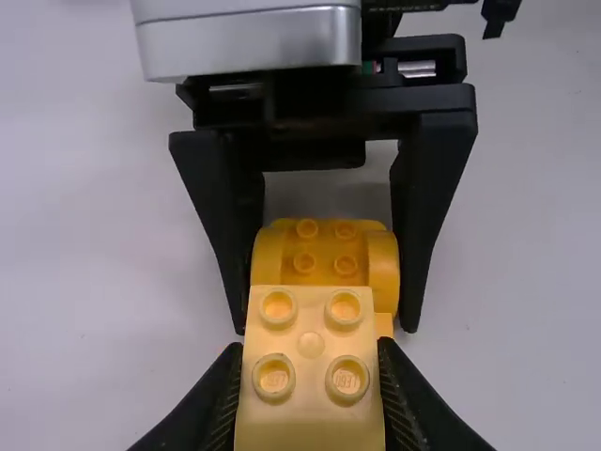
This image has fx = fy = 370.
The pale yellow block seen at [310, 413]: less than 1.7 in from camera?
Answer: Nope.
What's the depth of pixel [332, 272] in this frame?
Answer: 140 mm.
